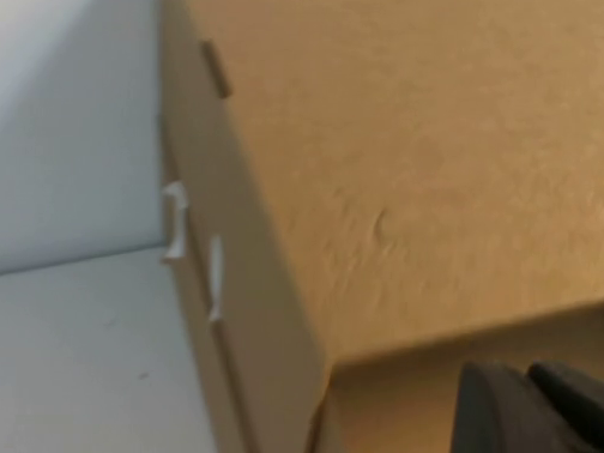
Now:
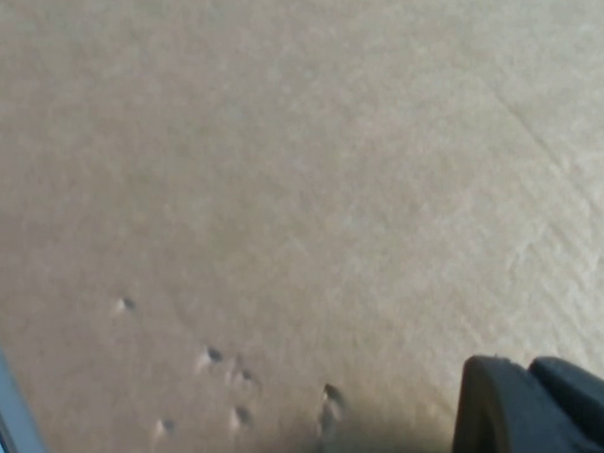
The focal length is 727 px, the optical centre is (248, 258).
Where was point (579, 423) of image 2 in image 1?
on the gripper
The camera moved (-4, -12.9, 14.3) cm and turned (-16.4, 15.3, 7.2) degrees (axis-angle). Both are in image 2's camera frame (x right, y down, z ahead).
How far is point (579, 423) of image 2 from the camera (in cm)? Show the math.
Match in image 1: it moves with the camera, so can't triangulate
Depth by eye ≈ 9.6 cm
